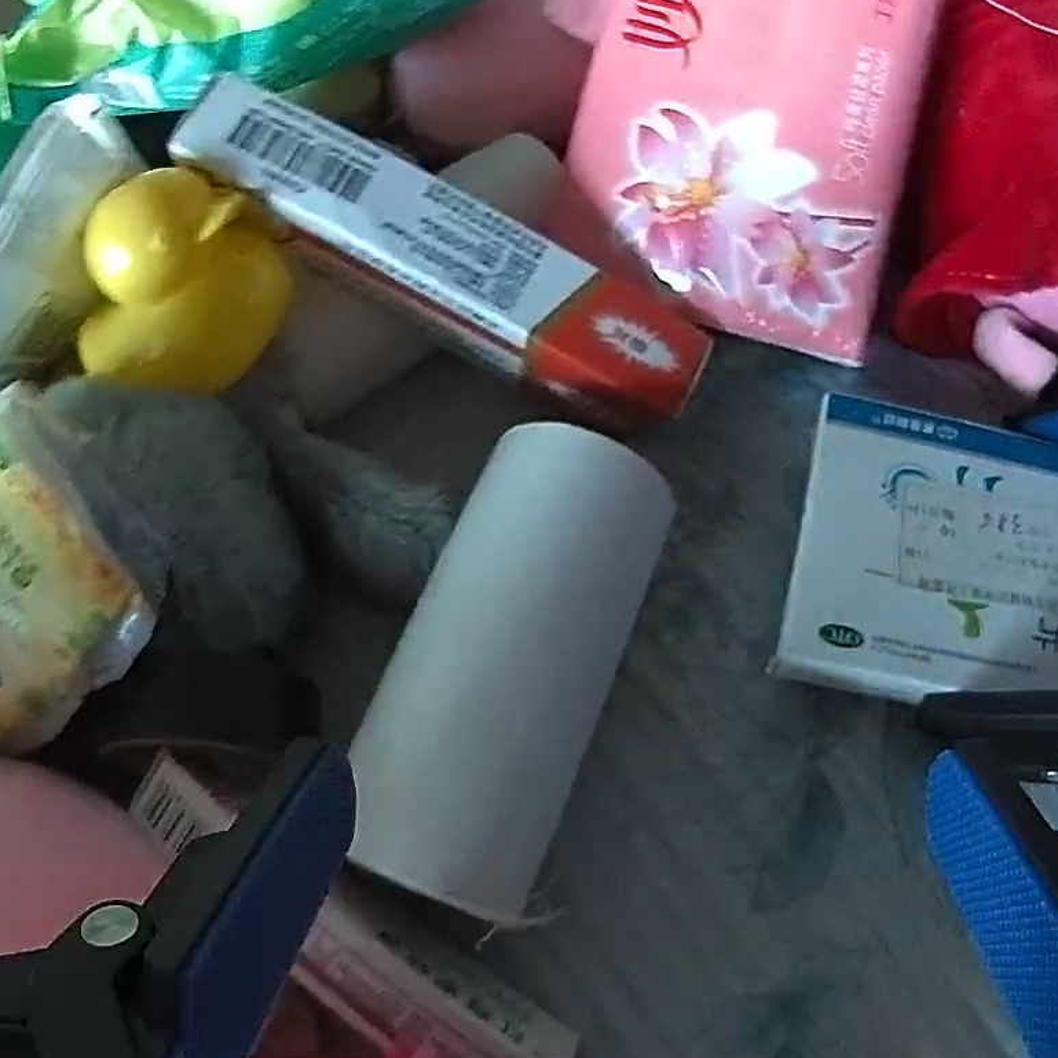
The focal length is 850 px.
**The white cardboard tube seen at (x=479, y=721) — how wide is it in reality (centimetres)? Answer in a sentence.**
Edge to edge, the white cardboard tube seen at (x=479, y=721) spans 4.3cm.

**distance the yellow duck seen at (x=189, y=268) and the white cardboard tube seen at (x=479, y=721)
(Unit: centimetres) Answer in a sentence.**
The straight-line distance between the yellow duck seen at (x=189, y=268) and the white cardboard tube seen at (x=479, y=721) is 11.3cm.

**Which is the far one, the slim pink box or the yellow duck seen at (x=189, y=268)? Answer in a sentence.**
Of the slim pink box and the yellow duck seen at (x=189, y=268), the one farther from the camera is the slim pink box.

